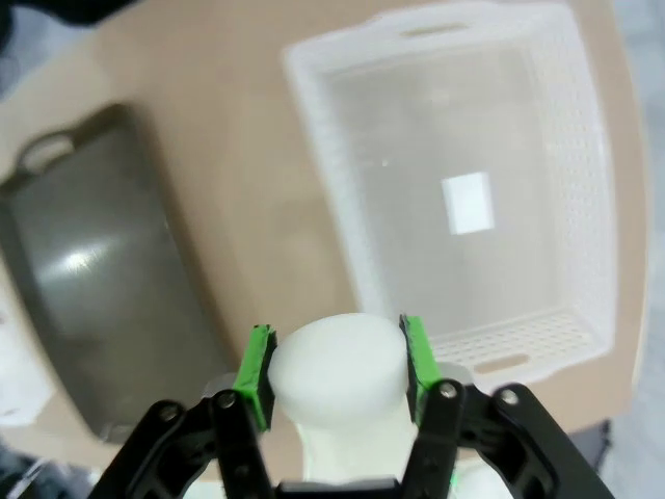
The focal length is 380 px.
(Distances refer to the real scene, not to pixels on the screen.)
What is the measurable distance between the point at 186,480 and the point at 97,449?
554mm

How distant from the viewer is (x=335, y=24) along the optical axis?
278 millimetres

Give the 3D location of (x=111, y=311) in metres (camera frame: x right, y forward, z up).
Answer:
(-0.252, 0.375, -0.060)

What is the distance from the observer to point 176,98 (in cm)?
30.7

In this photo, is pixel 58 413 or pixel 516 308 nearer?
pixel 516 308

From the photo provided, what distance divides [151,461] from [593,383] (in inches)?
18.33

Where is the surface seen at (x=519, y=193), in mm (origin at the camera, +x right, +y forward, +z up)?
(167, 307, 58)

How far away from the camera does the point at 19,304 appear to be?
392 millimetres

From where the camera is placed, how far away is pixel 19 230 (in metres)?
0.357

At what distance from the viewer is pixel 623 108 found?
27.2 centimetres

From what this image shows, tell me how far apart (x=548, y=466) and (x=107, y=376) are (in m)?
0.490

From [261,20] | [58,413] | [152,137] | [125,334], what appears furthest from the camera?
[58,413]

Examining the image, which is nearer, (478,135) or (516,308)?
(478,135)

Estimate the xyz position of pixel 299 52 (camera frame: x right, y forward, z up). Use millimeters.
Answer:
(-22, 224, 136)

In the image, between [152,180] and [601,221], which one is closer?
[601,221]

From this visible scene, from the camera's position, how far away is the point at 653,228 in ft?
0.990

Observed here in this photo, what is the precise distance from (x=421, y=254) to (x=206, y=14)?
298 mm

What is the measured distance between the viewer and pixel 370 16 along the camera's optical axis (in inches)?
10.76

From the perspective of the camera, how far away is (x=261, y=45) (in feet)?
0.945

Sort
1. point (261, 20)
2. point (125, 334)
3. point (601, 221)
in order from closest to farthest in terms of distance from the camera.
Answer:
point (601, 221) → point (261, 20) → point (125, 334)

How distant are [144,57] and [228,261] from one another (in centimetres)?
21.9

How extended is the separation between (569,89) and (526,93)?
49 mm

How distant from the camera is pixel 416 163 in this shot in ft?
1.012
